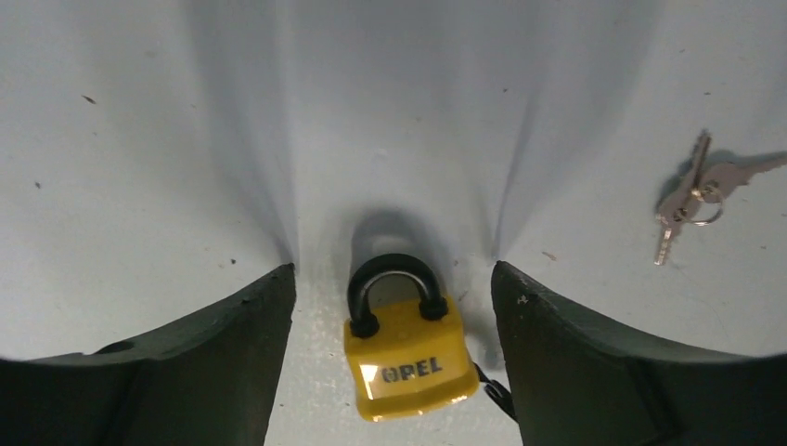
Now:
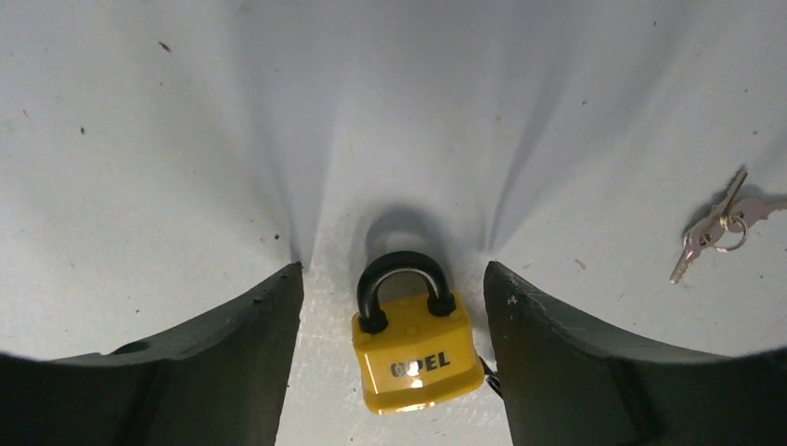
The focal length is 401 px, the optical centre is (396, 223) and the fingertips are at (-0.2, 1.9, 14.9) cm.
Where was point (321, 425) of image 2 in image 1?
[324, 442]
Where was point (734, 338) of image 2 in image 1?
[753, 318]
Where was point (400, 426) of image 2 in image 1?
[404, 439]
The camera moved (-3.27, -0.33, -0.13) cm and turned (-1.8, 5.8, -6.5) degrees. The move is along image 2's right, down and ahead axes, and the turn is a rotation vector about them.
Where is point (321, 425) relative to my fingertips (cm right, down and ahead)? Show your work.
Same point in image 1: (324, 442)
Lens distortion: small
Without the rotation = (324, 442) rotated by (1.8, -5.8, 6.5) degrees = (259, 420)
Parallax in x = 259 - 321 = -62 px
Pixels from centre = 259 - 396 = -137 px
Depth = (focal length · move right - pixels from centre · move ahead) / parallax = (401 · (-3.27) - (-137) · (-0.13)) / (-62) = (-1311.27 - 17.81) / (-62) = -1329.08 / (-62) = 21.4 cm
Right of the camera = (x - centre x) · depth / focal length = (321 - 396) · 21.4 / 401 = -4.0 cm
Down from the camera = (y - centre y) · depth / focal length = (425 - 223) · 21.4 / 401 = 10.8 cm
From the fingertips = (right, down, depth) - fingertips = (-4.0, 10.8, 21.4) - (-0.2, 1.9, 14.9) = (-3.8, 8.9, 6.5) cm
Would the fingertips close on that exact spot? no
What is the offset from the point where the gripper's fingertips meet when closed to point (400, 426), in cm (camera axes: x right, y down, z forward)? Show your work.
Same point in image 1: (404, 439)
Lens distortion: small
Without the rotation = (404, 439) rotated by (1.8, -5.8, 6.5) degrees = (340, 422)
Parallax in x = 340 - 400 = -60 px
Pixels from centre = 340 - 396 = -56 px
Depth = (focal length · move right - pixels from centre · move ahead) / parallax = (401 · (-3.27) - (-56) · (-0.13)) / (-60) = (-1311.27 - 7.28) / (-60) = -1318.55 / (-60) = 22.0 cm
Right of the camera ≈ 0.2 cm
Down from the camera ≈ 11.3 cm
From the fingertips = (right, down, depth) - fingertips = (0.2, 11.3, 22.0) - (-0.2, 1.9, 14.9) = (0.4, 9.4, 7.1) cm
Would the fingertips close on that exact spot? no
